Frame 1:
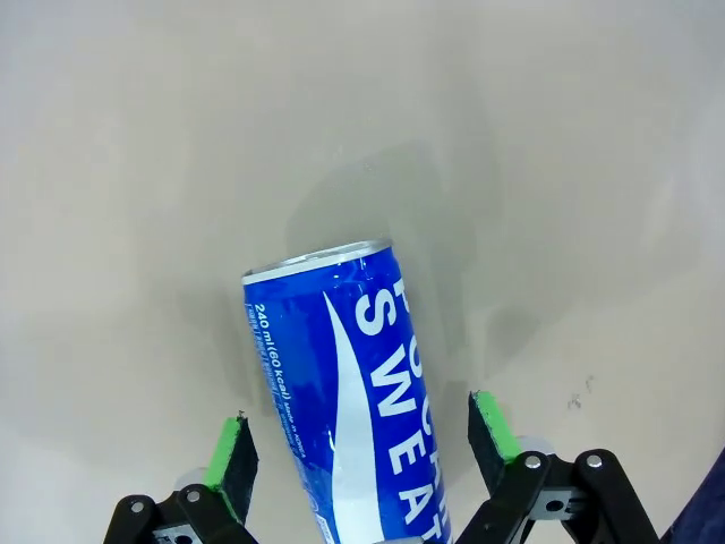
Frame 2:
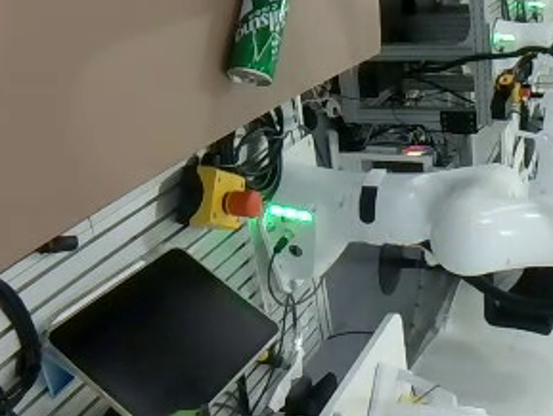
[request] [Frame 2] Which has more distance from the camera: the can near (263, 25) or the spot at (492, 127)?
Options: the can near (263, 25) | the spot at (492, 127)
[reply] the spot at (492, 127)
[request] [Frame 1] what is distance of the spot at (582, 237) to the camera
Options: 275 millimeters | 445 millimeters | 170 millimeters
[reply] 170 millimeters
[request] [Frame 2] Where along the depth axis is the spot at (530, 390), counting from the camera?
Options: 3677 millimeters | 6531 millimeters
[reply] 3677 millimeters
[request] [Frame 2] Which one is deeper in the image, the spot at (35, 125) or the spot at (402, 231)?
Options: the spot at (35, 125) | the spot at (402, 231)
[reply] the spot at (402, 231)
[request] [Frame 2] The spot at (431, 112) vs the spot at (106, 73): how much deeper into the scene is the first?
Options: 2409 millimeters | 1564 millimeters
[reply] 2409 millimeters
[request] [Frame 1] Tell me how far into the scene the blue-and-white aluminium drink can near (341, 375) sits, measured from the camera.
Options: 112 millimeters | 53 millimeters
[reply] 112 millimeters
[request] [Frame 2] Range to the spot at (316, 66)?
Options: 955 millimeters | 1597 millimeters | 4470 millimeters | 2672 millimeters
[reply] 955 millimeters
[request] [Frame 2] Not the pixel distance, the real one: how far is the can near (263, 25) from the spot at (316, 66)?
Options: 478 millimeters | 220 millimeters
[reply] 220 millimeters
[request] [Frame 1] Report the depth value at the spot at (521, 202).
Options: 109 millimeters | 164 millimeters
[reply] 164 millimeters
